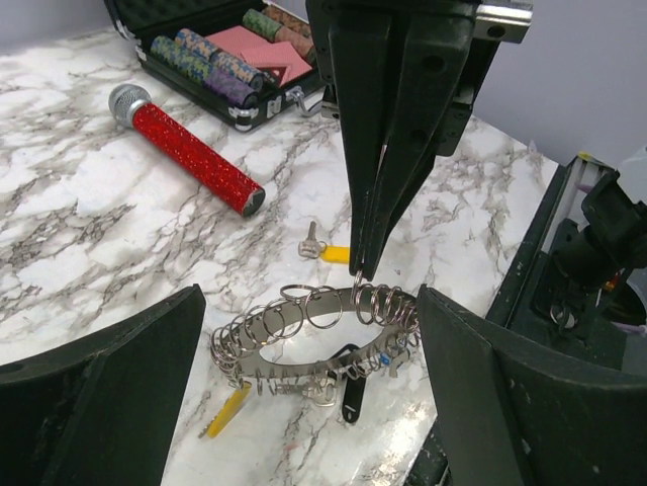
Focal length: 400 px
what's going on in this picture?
a black robot gripper is at a ring loaded with metal loops and a few keys on a white marble-patterned surface, with a glittery red microphone and a case of poker chips behind it.
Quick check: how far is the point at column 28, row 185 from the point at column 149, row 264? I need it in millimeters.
164 millimetres.
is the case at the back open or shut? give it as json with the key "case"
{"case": "open"}
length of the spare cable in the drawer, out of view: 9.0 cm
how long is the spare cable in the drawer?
the spare cable in the drawer is 9.0 cm long.
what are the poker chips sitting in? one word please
case
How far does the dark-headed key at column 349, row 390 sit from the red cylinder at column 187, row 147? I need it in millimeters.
317 millimetres.
